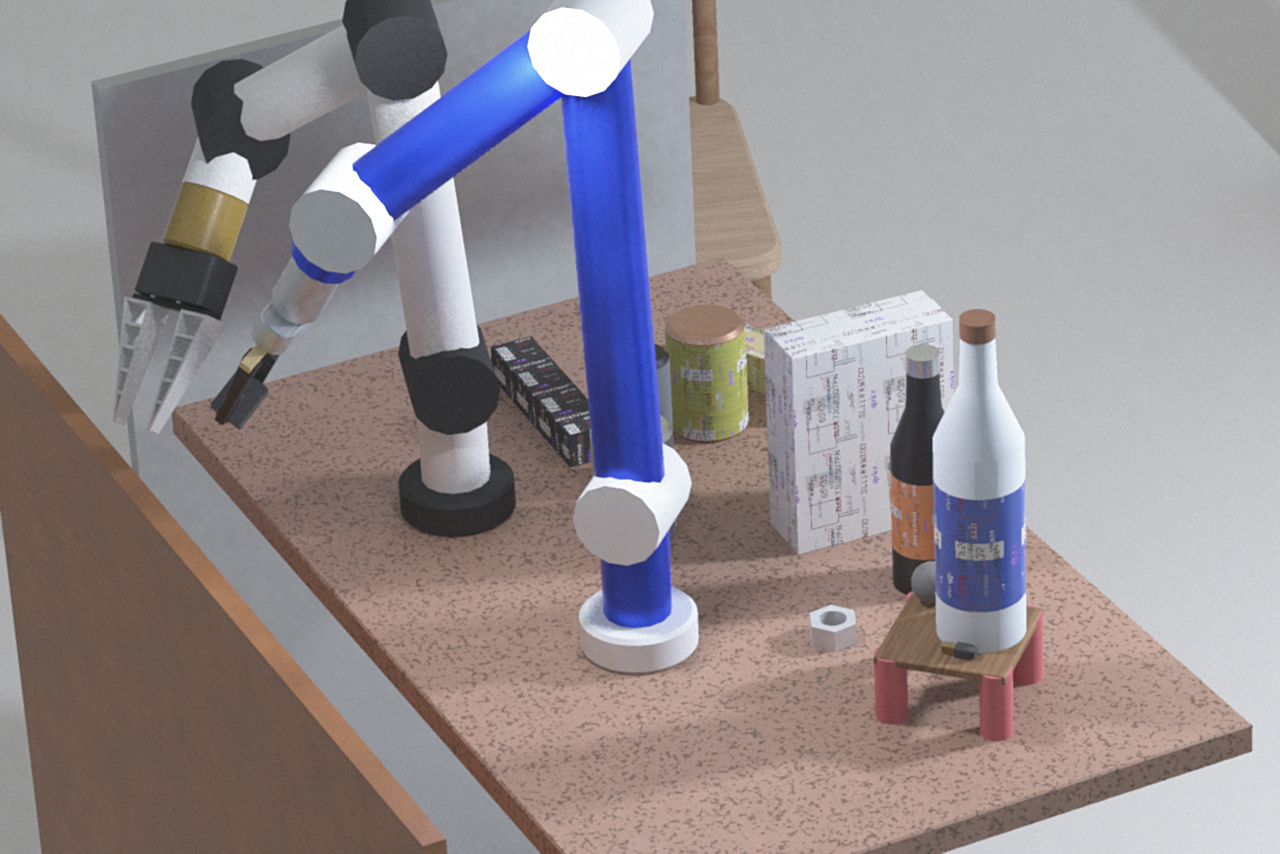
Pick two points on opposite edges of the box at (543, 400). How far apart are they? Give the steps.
Actual size: about 5.3 cm
Endpoints: (526, 416), (569, 378)
Apparent size = sqrt((569 - 526)^2 + (416 - 378)^2) = 57 px
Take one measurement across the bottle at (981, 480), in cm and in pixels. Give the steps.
Actual size: about 7.4 cm
Endpoints: (934, 481), (1024, 480)
Apparent size = sqrt((1024 - 934)^2 + (481 - 480)^2) = 90 px
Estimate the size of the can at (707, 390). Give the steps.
Actual size: about 12.7 cm
Endpoints: (704, 305), (709, 442)
Apparent size = sqrt((709 - 704)^2 + (442 - 305)^2) = 137 px
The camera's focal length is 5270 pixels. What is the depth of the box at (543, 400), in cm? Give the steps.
Depth = focal length * actual size / apparent size = 5270 * 5.3 / 57 = 490.0 cm
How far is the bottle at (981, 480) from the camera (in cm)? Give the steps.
Depth = focal length * actual size / apparent size = 5270 * 7.4 / 90 = 433.3 cm
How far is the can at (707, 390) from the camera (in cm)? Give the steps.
Depth = focal length * actual size / apparent size = 5270 * 12.7 / 137 = 488.5 cm
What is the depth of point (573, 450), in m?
4.849
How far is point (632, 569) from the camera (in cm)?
451.7
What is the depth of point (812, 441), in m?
4.656
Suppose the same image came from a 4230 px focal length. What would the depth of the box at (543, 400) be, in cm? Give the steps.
Depth = focal length * actual size / apparent size = 4230 * 5.3 / 57 = 393.3 cm
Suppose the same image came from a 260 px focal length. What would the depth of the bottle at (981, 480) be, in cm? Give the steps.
Depth = focal length * actual size / apparent size = 260 * 7.4 / 90 = 21.4 cm
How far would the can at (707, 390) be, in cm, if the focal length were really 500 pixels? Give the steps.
Depth = focal length * actual size / apparent size = 500 * 12.7 / 137 = 46.4 cm
